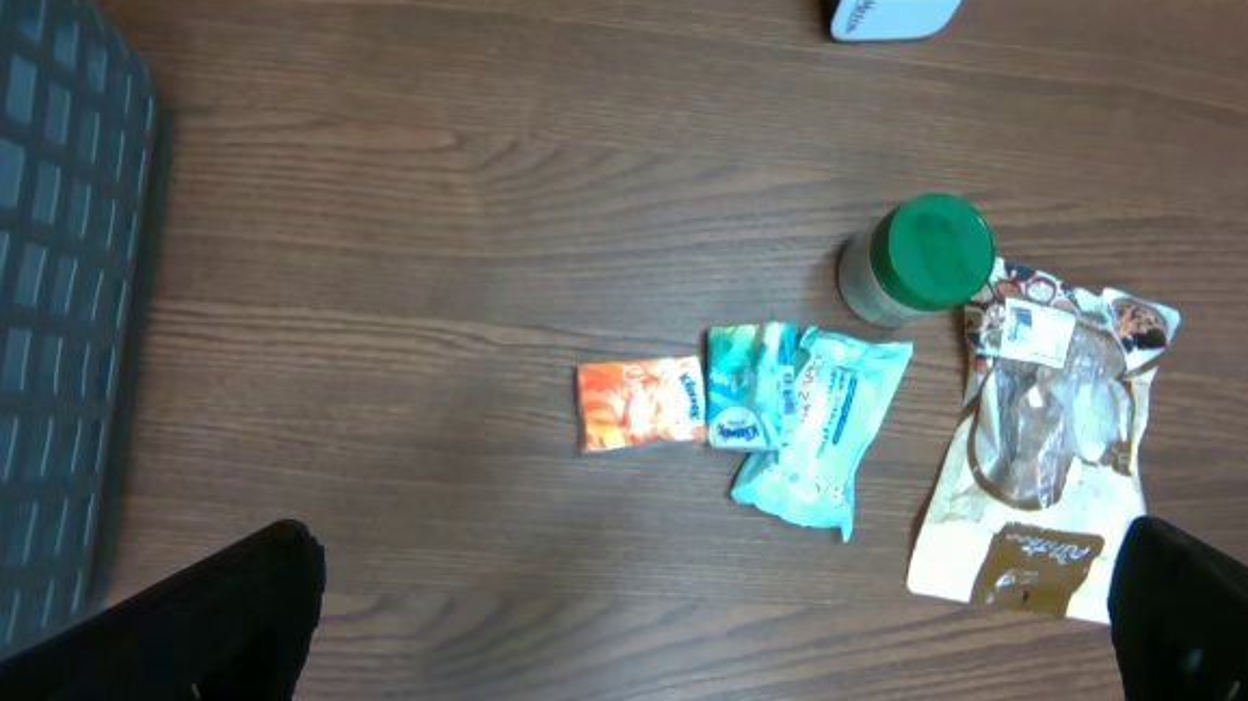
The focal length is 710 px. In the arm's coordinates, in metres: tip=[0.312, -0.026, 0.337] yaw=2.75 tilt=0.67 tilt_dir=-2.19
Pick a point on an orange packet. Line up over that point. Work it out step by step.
Orange packet: at (641, 397)
Spot straight below the gripper: (594, 472)
Offset right in the picture ≈ 0.025 m
Offset up in the picture ≈ 0.044 m
Picture right, in the arm's axes = (cos(yaw), sin(yaw)) = (cos(2.75), sin(2.75)) = (-0.924, 0.382)
Picture up, in the arm's axes = (-sin(yaw), cos(yaw)) = (-0.382, -0.924)
Move = offset right * picture right + offset up * picture up = 0.025 * (-0.924, 0.382) + 0.044 * (-0.382, -0.924) = (-0.040, -0.031) m
Target = tip + move = (0.312, -0.026) + (-0.040, -0.031) = (0.272, -0.057) m
Distance to move = sqrt((-0.040)^2 + (-0.031)^2) = 0.051 m
Lined up before moving (within 0.02 m)? 0.051 >= 0.02, so no
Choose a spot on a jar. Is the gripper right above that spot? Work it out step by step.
Jar: at (915, 267)
Spot straight below the gripper: (594, 472)
Offset right in the picture ≈ 0.172 m
Offset up in the picture ≈ 0.115 m
Picture right, in the arm's axes = (cos(yaw), sin(yaw)) = (cos(2.75), sin(2.75)) = (-0.924, 0.382)
Picture up, in the arm's axes = (-sin(yaw), cos(yaw)) = (-0.382, -0.924)
Move = offset right * picture right + offset up * picture up = 0.172 * (-0.924, 0.382) + 0.115 * (-0.382, -0.924) = (-0.203, -0.041) m
Target = tip + move = (0.312, -0.026) + (-0.203, -0.041) = (0.109, -0.067) m
Distance to move = sqrt((-0.203)^2 + (-0.041)^2) = 0.207 m
Lined up (within 0.02 m)? 0.207 >= 0.02, so no
